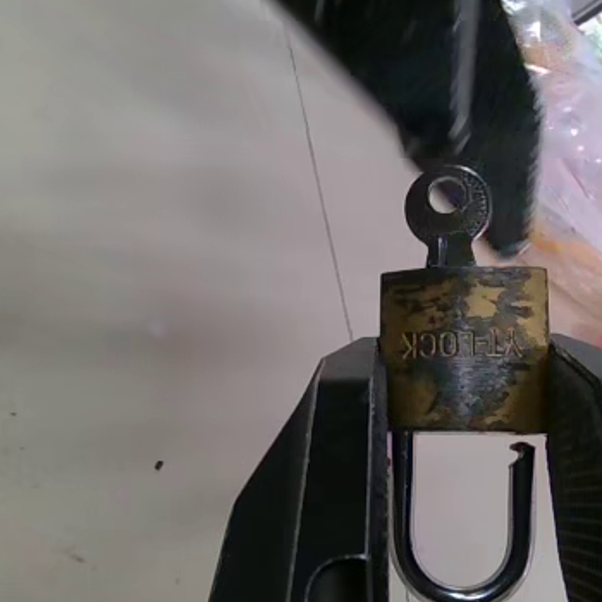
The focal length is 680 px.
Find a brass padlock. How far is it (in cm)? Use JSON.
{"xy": [463, 324], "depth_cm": 9.5}
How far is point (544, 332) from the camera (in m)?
0.09
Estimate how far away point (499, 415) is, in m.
0.09
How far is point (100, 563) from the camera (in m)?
0.17
